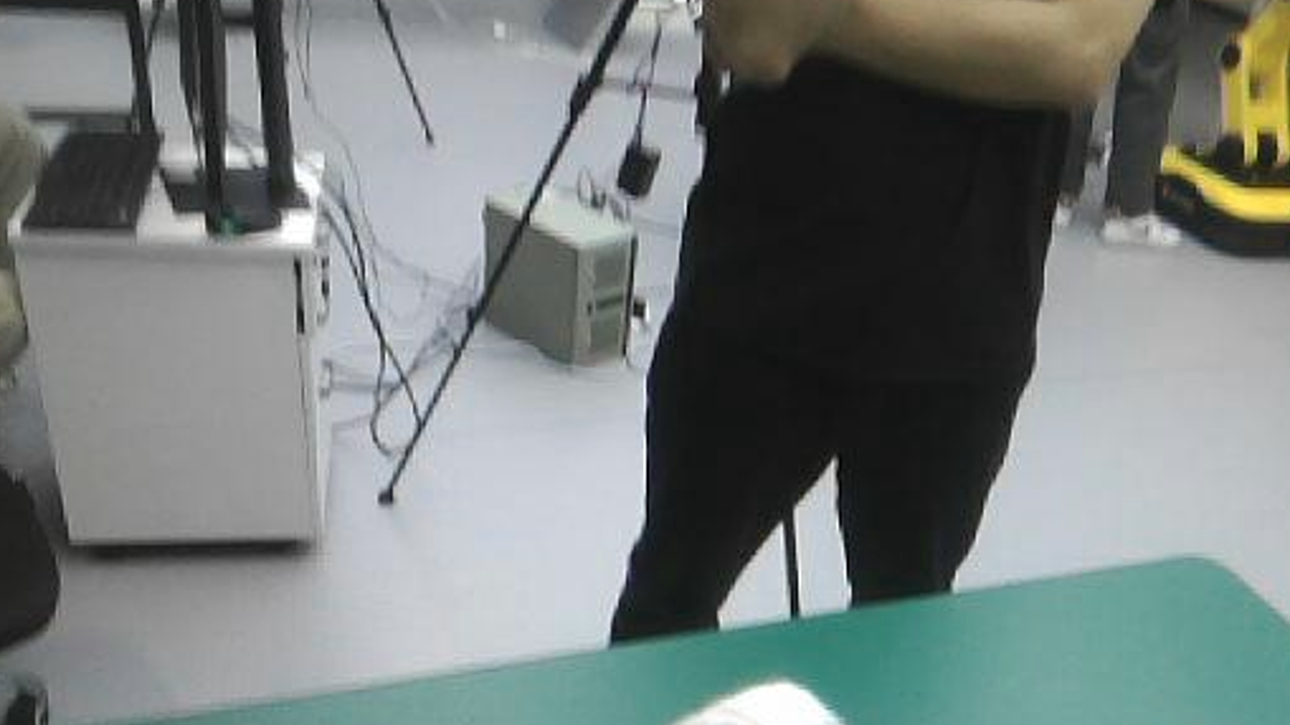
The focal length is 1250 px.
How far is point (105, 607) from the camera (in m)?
2.011
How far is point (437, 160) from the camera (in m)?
3.729
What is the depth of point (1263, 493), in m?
2.781
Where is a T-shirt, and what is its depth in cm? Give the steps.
Pixel: (868, 221)
Opposite edges: (692, 193), (1045, 248)
Size in pixels = sqrt((1045 - 692)**2 + (248 - 193)**2) = 357 px
Real size ~ 35.7 cm
Distance from the camera = focal length * real size / size in pixels = 1250 * 35.7 / 357 = 125.0 cm
